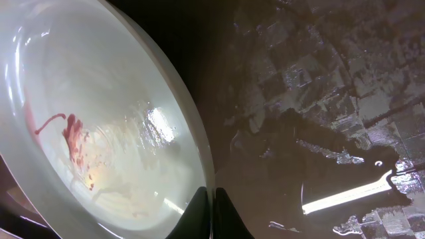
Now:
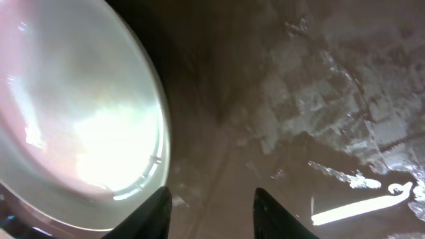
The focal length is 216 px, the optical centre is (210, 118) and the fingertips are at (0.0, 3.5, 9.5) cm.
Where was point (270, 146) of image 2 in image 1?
[258, 124]
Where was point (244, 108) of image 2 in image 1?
[230, 86]
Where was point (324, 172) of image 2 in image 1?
[311, 150]
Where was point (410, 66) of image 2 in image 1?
[394, 40]
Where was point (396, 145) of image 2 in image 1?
[380, 120]
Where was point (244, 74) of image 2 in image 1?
[230, 51]
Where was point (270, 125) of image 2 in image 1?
[257, 103]
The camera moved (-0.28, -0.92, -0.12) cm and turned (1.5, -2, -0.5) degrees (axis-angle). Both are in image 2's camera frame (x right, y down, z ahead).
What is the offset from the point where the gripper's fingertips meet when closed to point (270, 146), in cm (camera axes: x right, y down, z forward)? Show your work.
Match in image 1: (258, 124)
Lens distortion: small
Without the rotation = (258, 124) rotated by (-1.5, 2, 0.5) degrees = (266, 130)
Shift in y = 130 - 146 = -16 px
Pixels from centre = 130 - 118 = 12 px
Depth = (focal length * move down - pixels from centre * move ahead) / shift = (216 * (-0.92) - 12 * (-0.12)) / (-16) = (-198.72 - (-1.44)) / (-16) = -197.28 / (-16) = 12.3 cm
Right of the camera = (x - centre x) * depth / focal length = (270 - 210) * 12.3 / 216 = 3.4 cm
Down from the camera = (y - centre y) * depth / focal length = (146 - 118) * 12.3 / 216 = 1.6 cm
From the fingertips = (right, down, depth) - fingertips = (3.4, 1.6, 12.3) - (0.0, 3.5, 9.5) = (3.4, -1.9, 2.8) cm
If I closed now, would that point be between the fingertips? no
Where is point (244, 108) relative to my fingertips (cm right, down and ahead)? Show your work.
Match in image 1: (230, 86)
Lens distortion: small
Without the rotation = (230, 86) rotated by (-1.5, 2, 0.5) degrees = (238, 92)
Shift in y = 92 - 108 = -16 px
Pixels from centre = 92 - 118 = -26 px
Depth = (focal length * move down - pixels from centre * move ahead) / shift = (216 * (-0.92) - (-26) * (-0.12)) / (-16) = (-198.72 - 3.12) / (-16) = -201.84 / (-16) = 12.6 cm
Right of the camera = (x - centre x) * depth / focal length = (244 - 210) * 12.6 / 216 = 2.0 cm
Down from the camera = (y - centre y) * depth / focal length = (108 - 118) * 12.6 / 216 = -0.6 cm
From the fingertips = (right, down, depth) - fingertips = (2.0, -0.6, 12.6) - (0.0, 3.5, 9.5) = (2.0, -4.1, 3.1) cm
If I closed now, would that point be between the fingertips? no
